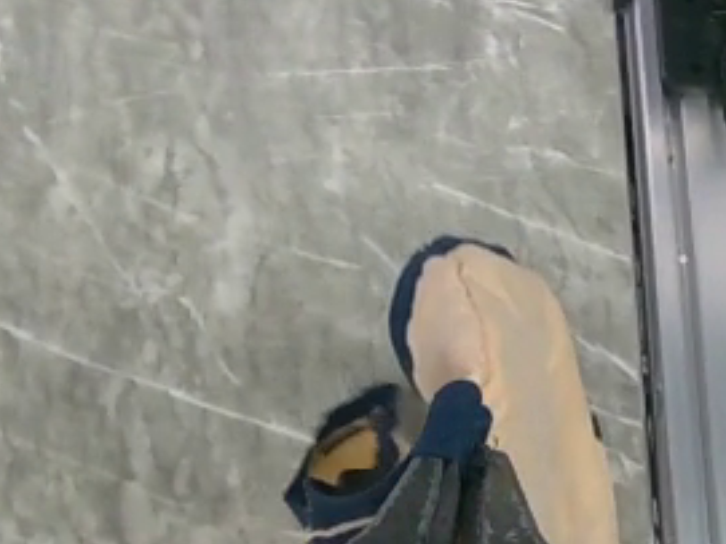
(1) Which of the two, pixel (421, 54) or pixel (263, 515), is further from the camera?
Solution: pixel (421, 54)
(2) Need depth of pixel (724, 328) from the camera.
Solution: 17.4 inches
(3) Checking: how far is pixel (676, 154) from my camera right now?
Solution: 18.7 inches
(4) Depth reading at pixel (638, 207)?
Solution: 18.3 inches
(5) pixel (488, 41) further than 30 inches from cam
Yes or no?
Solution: no
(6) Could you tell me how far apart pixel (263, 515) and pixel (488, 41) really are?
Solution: 9.4 inches
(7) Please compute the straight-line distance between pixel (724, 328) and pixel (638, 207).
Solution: 2.6 inches
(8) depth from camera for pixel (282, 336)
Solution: 17.7 inches
